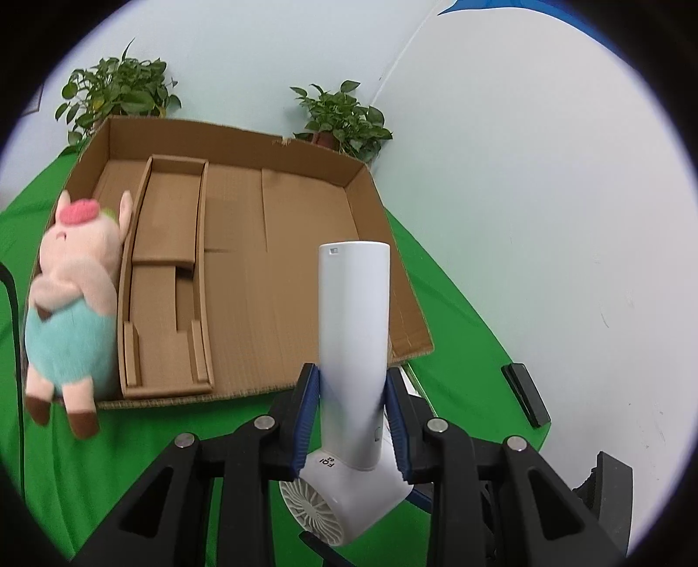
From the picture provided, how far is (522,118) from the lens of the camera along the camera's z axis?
48.7cm

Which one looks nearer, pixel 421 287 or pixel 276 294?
pixel 276 294

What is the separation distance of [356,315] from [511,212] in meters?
0.67

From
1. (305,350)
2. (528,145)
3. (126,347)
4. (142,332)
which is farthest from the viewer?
(528,145)

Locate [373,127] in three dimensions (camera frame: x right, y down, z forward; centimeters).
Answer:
(8.7, -69.6, 89.9)

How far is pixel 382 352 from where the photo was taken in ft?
0.36

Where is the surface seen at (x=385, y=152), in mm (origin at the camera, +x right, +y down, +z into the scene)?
(137, -609, 963)

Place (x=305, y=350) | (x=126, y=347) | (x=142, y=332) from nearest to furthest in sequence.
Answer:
(x=126, y=347) → (x=142, y=332) → (x=305, y=350)

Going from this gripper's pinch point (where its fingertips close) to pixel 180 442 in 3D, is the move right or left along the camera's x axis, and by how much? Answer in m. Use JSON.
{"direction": "left", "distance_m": 0.052}

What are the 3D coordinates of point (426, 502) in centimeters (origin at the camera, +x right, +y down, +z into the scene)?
(4.6, 12.4, 12.7)

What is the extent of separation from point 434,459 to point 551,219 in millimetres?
659

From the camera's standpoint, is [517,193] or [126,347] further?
[517,193]

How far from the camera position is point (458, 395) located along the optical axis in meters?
0.40

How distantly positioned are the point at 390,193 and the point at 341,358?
3.152ft

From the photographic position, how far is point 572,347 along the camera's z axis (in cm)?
45.0

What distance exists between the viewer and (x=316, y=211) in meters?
0.42

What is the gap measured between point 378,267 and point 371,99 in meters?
1.31

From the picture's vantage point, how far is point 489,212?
2.056 ft

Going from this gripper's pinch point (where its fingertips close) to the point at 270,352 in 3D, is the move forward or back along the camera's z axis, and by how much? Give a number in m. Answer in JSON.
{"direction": "forward", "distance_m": 0.157}

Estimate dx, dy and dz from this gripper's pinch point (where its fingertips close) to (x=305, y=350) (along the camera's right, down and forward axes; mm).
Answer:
(-55, 23, 183)

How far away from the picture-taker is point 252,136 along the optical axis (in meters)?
0.33

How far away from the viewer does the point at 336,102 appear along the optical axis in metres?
0.85

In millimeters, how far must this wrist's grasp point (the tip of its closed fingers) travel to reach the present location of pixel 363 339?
33

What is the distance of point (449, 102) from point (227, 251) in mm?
871

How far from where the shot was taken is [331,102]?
0.86 metres

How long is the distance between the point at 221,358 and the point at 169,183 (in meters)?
0.21

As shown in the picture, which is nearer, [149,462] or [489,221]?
[149,462]
